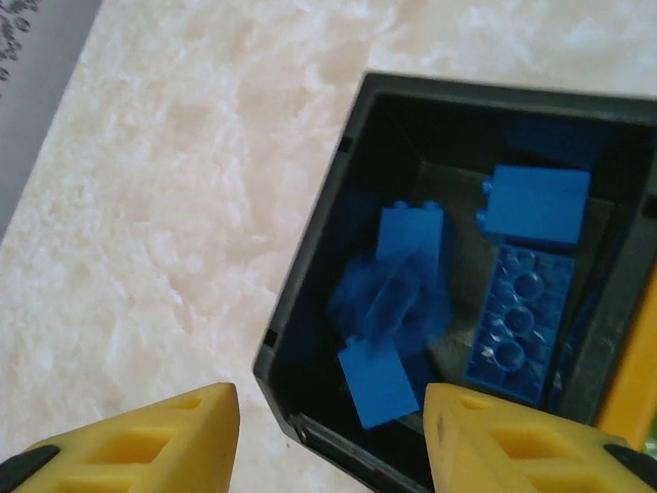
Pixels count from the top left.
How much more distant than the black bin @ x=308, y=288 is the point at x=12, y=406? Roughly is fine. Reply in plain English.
Something like 0.21 metres.
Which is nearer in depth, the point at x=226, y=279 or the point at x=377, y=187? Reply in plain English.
The point at x=377, y=187 is closest.
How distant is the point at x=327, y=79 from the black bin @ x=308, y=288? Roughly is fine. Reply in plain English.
The distance is about 0.17 metres.
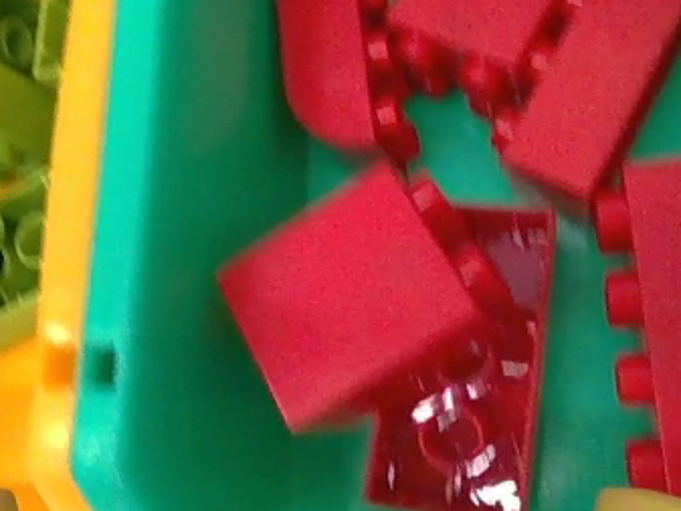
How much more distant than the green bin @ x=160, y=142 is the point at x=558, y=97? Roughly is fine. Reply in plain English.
Something like 0.02 metres.
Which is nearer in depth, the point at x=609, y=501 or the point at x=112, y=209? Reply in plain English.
The point at x=609, y=501 is closest.
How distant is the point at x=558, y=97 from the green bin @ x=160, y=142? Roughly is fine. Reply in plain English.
The distance is about 0.08 metres.
